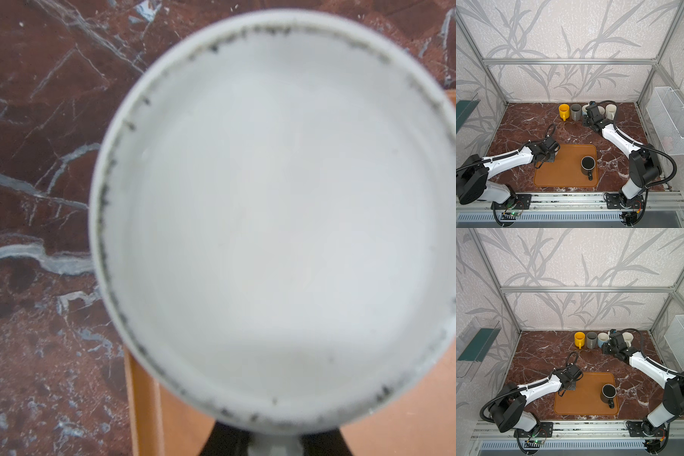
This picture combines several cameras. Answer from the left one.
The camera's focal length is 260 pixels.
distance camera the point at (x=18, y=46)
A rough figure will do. Around 16 centimeters.
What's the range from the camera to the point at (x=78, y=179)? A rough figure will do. I'd say 15 centimeters.
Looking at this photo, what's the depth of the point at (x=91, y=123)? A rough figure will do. About 15 centimeters.
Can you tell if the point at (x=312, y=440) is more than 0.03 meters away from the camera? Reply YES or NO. YES.
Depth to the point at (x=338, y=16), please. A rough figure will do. 12 centimeters or so.
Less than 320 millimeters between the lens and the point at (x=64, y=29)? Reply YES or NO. YES.
